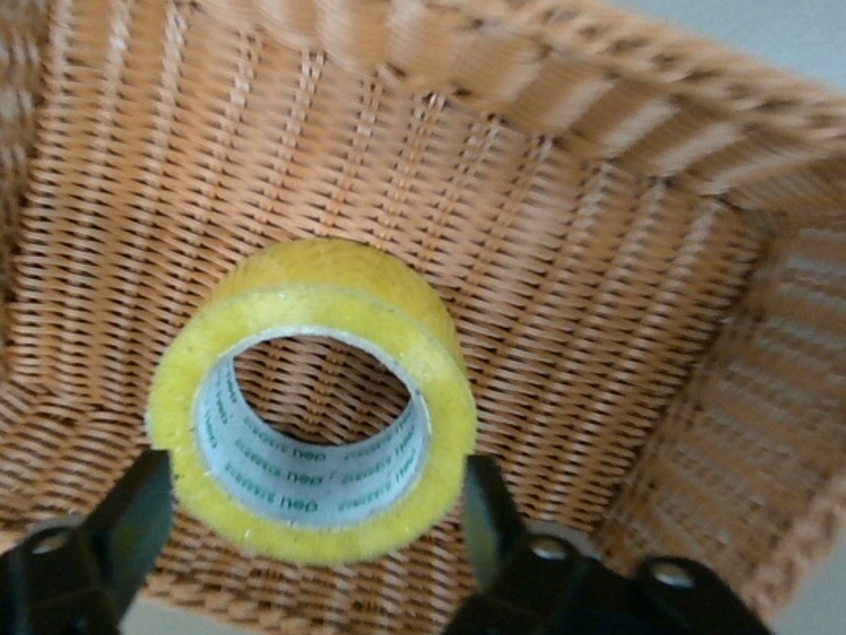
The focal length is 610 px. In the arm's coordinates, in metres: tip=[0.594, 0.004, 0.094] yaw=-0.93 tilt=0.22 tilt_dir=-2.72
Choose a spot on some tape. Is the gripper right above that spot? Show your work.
Tape: at (293, 500)
Going straight down, the gripper lands at: (342, 349)
Offset right in the image: about -0.015 m
Offset up in the image: about -0.039 m
Image right, in the arm's axes = (cos(yaw), sin(yaw)) = (cos(-0.93), sin(-0.93)) = (0.598, -0.802)
Image up, in the arm's axes = (-sin(yaw), cos(yaw)) = (0.802, 0.598)
Move = offset right * image right + offset up * image up = -0.015 * (0.598, -0.802) + (-0.039) * (0.802, 0.598) = (-0.040, -0.011) m
New position = tip + move = (0.594, 0.004) + (-0.040, -0.011) = (0.554, -0.007) m
Distance to move = sqrt((-0.040)^2 + (-0.011)^2) = 0.041 m
Lined up (within 0.02 m)? 0.041 >= 0.02, so no
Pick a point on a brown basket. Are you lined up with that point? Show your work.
Brown basket: at (122, 85)
Going straight down, the gripper lands at: (342, 349)
Offset right in the image: about -0.078 m
Offset up in the image: about 0.106 m
Image right, in the arm's axes = (cos(yaw), sin(yaw)) = (cos(-0.93), sin(-0.93)) = (0.598, -0.802)
Image up, in the arm's axes = (-sin(yaw), cos(yaw)) = (0.802, 0.598)
Move = offset right * image right + offset up * image up = -0.078 * (0.598, -0.802) + 0.106 * (0.802, 0.598) = (0.038, 0.126) m
New position = tip + move = (0.594, 0.004) + (0.038, 0.126) = (0.632, 0.130) m
Distance to move = sqrt(0.038^2 + 0.126^2) = 0.132 m
Lined up (within 0.02 m)? 0.132 >= 0.02, so no
